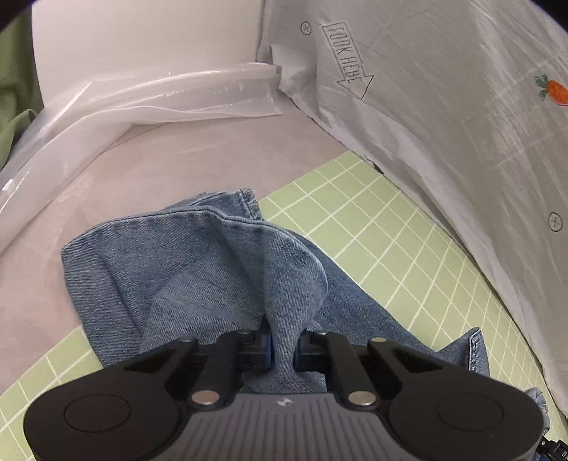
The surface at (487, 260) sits 0.333 metres from the camera.
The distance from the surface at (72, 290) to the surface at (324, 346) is 0.181 metres.
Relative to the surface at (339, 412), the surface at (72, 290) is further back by 0.096 metres.
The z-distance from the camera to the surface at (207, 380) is 0.066 metres.
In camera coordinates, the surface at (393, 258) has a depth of 0.272 metres.
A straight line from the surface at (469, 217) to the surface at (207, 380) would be 0.470 metres long.
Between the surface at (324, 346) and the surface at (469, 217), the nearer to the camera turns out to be the surface at (324, 346).
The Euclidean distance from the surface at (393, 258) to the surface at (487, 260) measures 0.215 metres.
